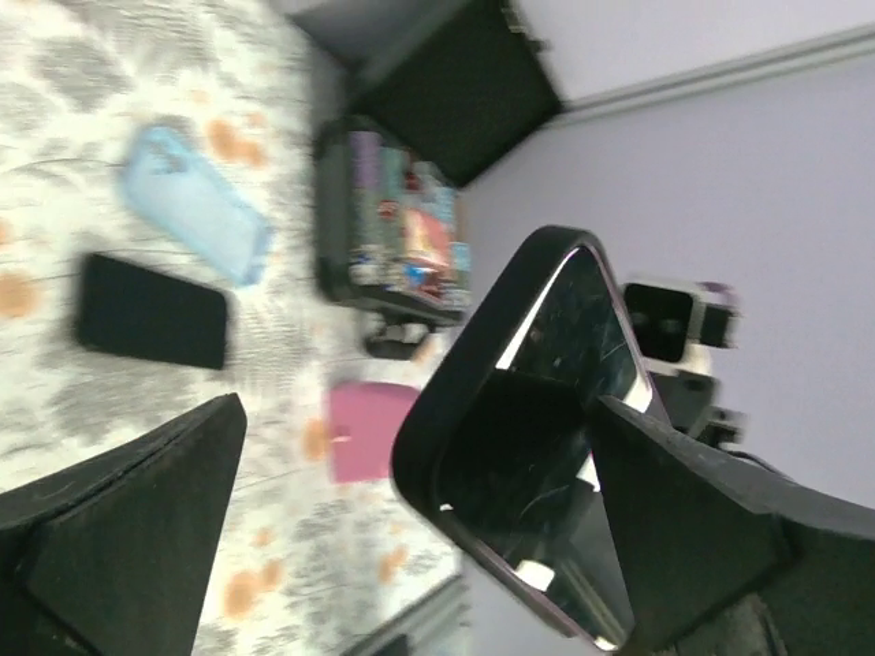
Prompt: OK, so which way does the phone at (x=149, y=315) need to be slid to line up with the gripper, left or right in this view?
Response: right

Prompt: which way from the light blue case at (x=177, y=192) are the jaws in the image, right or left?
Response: right

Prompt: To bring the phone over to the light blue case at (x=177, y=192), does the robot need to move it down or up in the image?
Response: up

